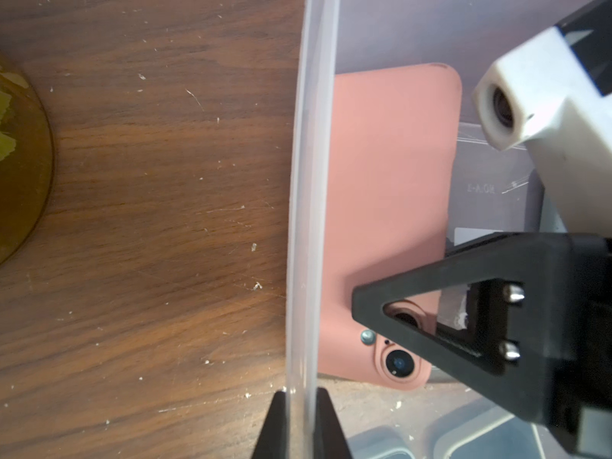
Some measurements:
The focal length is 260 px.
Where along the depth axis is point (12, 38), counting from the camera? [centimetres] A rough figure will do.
15 cm
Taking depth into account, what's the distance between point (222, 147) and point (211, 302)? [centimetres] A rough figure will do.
9 cm
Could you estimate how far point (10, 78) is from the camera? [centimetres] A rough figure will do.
14 cm
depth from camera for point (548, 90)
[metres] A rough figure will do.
0.10 m
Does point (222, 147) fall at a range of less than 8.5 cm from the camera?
no
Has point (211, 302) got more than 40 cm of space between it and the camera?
no
